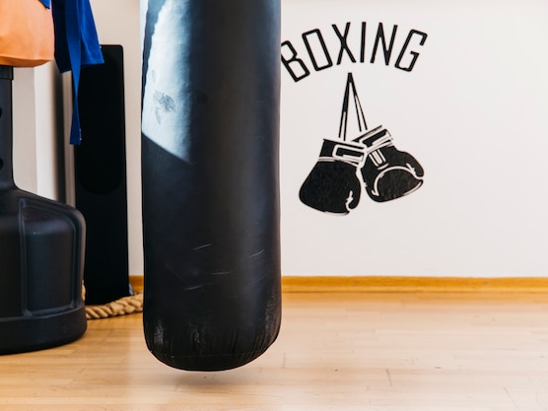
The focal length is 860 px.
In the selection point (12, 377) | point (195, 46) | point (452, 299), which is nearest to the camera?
point (195, 46)

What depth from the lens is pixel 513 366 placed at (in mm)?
2157

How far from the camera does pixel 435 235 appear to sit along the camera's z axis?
3341mm

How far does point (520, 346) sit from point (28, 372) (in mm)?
1317

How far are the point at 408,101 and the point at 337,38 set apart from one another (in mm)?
361

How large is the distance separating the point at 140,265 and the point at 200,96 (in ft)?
5.88

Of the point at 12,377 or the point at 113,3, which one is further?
the point at 113,3

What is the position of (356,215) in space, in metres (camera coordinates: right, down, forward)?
(0.32, 0.04, 3.35)

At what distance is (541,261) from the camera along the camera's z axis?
332cm

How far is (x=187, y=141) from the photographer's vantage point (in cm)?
172

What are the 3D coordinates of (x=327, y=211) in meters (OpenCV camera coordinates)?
(0.21, 0.02, 3.35)

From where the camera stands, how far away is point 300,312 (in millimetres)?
2957

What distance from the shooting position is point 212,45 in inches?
67.2

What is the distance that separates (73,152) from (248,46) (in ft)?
5.39

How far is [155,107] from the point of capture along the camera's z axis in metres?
1.78

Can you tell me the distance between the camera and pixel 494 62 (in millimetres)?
3293

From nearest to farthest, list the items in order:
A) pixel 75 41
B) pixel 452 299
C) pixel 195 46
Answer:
pixel 195 46
pixel 75 41
pixel 452 299

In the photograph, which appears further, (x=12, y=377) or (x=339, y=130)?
(x=339, y=130)

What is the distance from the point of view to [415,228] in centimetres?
334

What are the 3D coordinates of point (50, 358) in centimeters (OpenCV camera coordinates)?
(-60, 41, 231)

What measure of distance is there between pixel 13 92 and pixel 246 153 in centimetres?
155

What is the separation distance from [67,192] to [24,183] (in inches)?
12.7

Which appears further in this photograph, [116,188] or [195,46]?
[116,188]
